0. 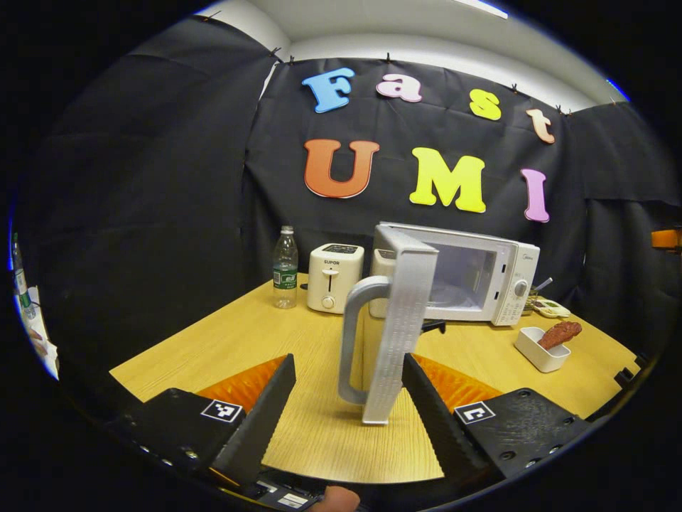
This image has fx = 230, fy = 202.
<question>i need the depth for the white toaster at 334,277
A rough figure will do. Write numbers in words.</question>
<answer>Fifty centimetres.</answer>
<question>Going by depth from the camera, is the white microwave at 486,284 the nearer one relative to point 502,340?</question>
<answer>No.</answer>
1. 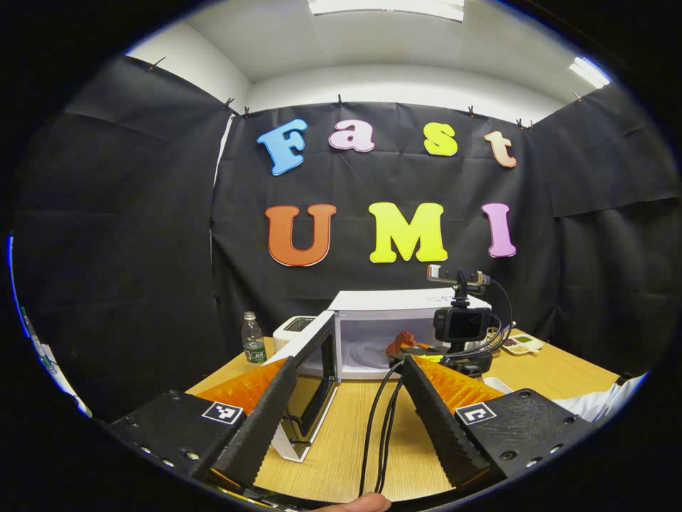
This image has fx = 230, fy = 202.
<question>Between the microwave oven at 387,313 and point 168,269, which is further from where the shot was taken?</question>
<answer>Point 168,269.</answer>
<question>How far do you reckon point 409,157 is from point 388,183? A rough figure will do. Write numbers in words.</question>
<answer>Nineteen centimetres.</answer>
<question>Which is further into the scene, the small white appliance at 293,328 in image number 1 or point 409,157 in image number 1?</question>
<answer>Point 409,157 in image number 1.</answer>
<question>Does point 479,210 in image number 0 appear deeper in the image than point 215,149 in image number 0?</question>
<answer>Yes.</answer>
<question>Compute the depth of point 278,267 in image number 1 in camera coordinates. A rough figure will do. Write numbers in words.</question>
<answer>Ninety-one centimetres.</answer>
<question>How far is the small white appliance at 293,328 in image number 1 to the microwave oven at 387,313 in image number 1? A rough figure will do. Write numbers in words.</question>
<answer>Twenty-six centimetres.</answer>
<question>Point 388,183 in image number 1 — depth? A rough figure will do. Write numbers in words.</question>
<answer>Ninety-four centimetres.</answer>
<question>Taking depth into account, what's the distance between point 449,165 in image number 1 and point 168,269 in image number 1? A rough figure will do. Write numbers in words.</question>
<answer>One hundred thirty-one centimetres.</answer>
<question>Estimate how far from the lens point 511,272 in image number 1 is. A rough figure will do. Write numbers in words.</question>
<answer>Eighty-two centimetres.</answer>
